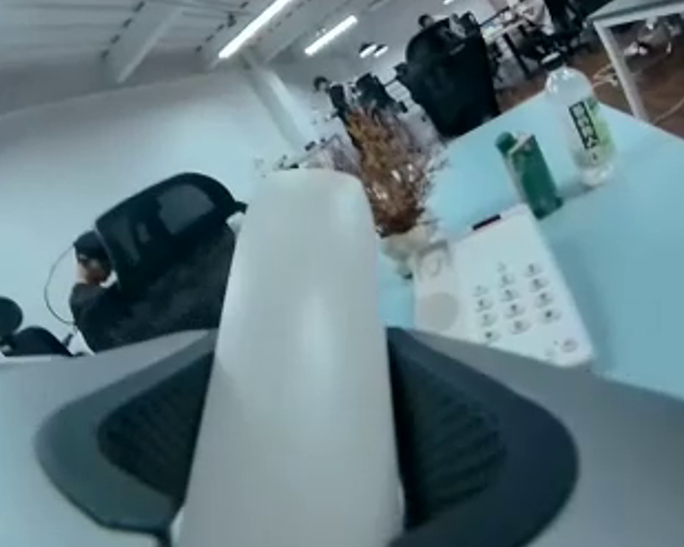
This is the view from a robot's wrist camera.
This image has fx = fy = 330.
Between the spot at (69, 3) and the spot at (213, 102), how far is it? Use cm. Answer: approx. 224.6 cm
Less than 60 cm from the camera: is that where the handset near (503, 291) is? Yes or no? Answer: yes
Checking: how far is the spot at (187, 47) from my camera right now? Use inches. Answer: approx. 131.3 in
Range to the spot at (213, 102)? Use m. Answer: approx. 3.747 m
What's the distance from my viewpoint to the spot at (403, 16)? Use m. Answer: approx. 4.057 m
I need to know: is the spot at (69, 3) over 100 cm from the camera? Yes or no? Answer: yes
